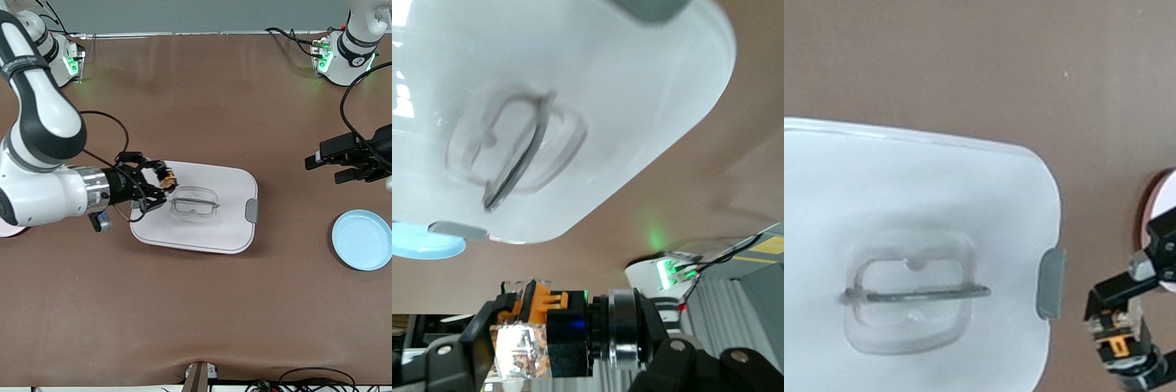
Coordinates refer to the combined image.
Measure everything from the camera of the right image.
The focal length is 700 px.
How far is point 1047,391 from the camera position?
0.875 metres

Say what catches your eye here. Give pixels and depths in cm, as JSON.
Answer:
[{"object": "switch", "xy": [1124, 342], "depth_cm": 48.4}]

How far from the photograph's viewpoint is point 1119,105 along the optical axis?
3.049ft

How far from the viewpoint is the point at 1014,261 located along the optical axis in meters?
0.595

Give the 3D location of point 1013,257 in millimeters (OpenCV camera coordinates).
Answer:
(28, 53, 594)

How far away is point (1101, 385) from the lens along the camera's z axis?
94.9 centimetres

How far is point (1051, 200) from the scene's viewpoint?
61.6 centimetres

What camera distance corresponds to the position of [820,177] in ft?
1.532

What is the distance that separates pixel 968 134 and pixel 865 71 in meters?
0.142

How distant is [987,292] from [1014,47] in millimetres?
355

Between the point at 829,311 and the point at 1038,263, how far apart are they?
208mm

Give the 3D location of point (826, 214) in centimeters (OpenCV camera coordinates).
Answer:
(-10.5, 1.3, 47.1)

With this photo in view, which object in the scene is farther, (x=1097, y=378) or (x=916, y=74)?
(x=1097, y=378)

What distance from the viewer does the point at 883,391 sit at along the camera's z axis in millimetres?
516

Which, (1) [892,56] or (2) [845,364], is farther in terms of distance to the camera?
(1) [892,56]

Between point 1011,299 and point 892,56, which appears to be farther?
point 892,56

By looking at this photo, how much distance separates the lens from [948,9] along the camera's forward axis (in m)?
0.729

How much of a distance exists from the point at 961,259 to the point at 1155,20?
556 millimetres
